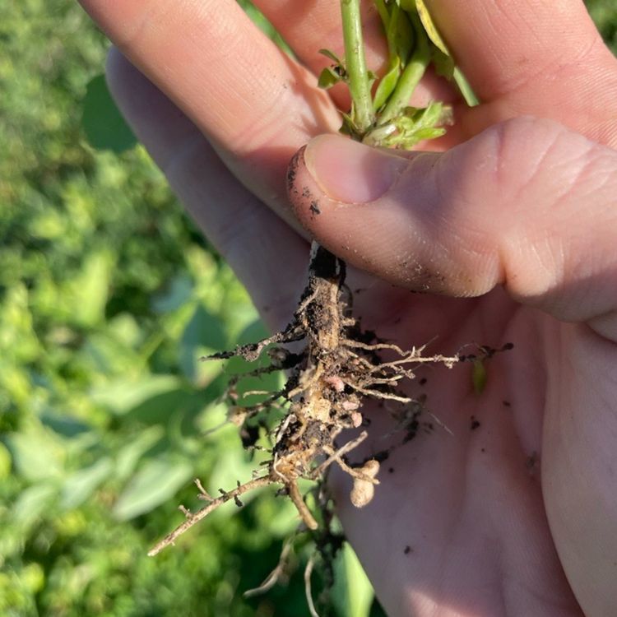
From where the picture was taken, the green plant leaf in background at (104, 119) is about 11.9 in away.
